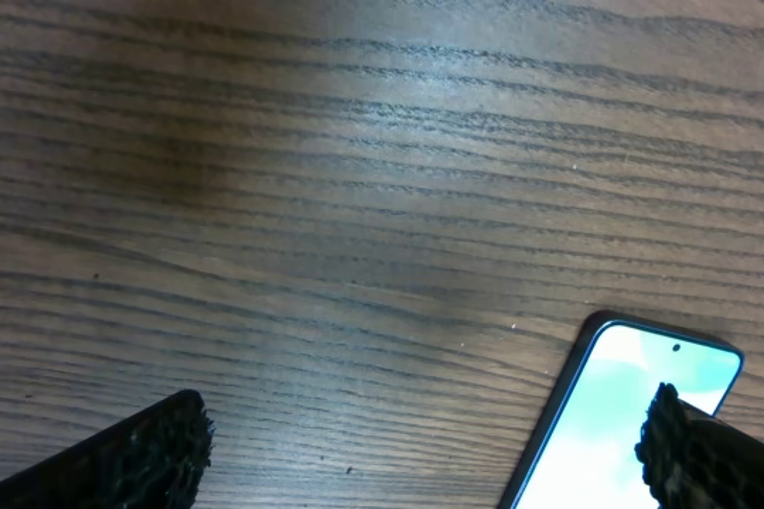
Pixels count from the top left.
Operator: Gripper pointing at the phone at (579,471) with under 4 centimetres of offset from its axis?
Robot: No
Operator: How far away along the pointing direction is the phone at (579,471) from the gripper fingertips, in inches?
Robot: 2.3
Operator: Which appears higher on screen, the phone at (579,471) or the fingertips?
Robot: The fingertips
